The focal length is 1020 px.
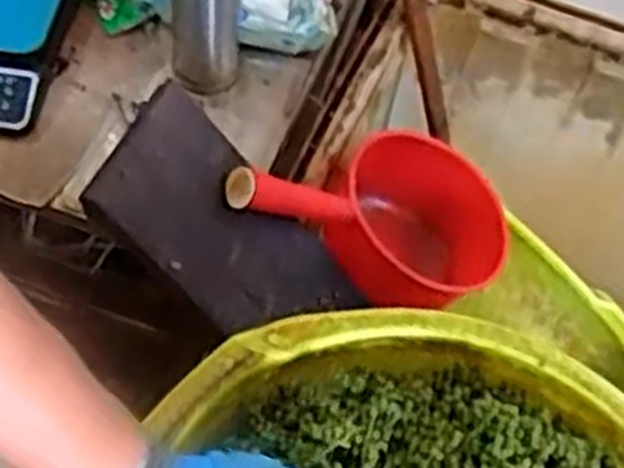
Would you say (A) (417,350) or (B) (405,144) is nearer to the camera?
(A) (417,350)

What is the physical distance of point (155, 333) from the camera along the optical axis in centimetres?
115.2

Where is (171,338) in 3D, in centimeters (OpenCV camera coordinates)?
(-15.9, 11.8, 115.3)

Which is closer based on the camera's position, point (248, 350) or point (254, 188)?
point (248, 350)

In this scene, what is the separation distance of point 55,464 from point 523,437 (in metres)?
0.310

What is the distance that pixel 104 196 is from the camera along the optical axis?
0.786 m

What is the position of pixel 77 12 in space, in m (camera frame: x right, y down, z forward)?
(-0.250, -0.237, 1.070)

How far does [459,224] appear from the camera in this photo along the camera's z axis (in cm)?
102.6

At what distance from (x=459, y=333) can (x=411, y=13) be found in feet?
1.626

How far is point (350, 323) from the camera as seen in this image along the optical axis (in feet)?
2.320

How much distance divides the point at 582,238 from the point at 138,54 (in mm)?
656

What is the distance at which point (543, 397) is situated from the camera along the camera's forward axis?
740 millimetres

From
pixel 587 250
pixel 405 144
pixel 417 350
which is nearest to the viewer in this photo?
pixel 417 350

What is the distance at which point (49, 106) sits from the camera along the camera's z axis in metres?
1.011

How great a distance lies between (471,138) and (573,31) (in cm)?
18.9

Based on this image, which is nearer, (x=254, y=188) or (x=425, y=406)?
(x=425, y=406)

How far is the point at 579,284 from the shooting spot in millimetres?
1069

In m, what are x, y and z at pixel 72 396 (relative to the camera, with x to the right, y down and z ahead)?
(-0.118, 0.080, 0.499)

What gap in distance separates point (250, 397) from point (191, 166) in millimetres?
216

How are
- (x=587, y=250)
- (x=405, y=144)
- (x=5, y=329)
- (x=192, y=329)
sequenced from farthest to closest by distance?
1. (x=587, y=250)
2. (x=192, y=329)
3. (x=405, y=144)
4. (x=5, y=329)

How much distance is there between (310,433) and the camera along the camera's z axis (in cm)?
66.4

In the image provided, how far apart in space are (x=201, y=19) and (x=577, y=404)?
1.651ft

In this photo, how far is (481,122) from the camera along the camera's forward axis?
1.248 meters
